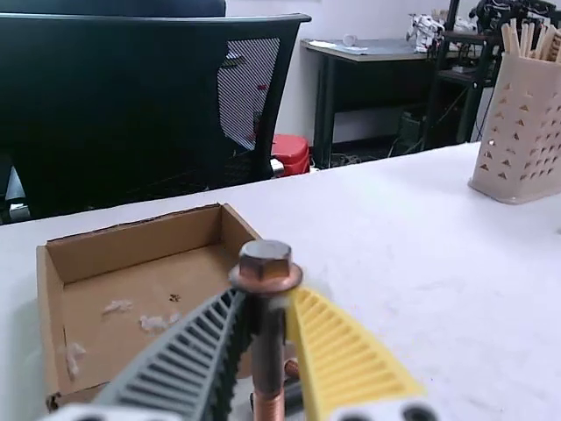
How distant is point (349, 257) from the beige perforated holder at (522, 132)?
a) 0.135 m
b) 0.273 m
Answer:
b
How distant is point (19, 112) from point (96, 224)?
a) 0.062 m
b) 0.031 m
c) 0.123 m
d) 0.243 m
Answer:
d
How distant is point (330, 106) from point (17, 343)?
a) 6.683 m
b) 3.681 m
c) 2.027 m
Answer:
c
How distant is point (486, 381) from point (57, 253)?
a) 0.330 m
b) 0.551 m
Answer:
a
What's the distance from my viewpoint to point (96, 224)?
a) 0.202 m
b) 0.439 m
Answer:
b
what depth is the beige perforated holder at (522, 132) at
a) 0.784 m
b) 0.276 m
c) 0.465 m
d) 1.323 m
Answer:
c
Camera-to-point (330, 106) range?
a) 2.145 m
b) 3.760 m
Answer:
a
